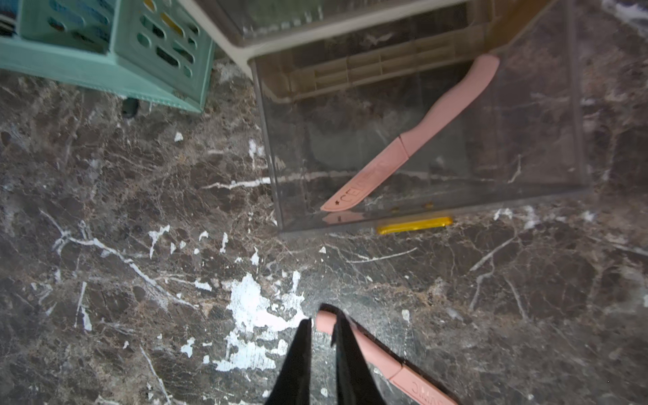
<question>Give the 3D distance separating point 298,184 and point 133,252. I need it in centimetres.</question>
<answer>20.6</answer>
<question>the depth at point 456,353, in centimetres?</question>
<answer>20.9</answer>
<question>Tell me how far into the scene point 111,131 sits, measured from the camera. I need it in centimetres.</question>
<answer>25.7</answer>
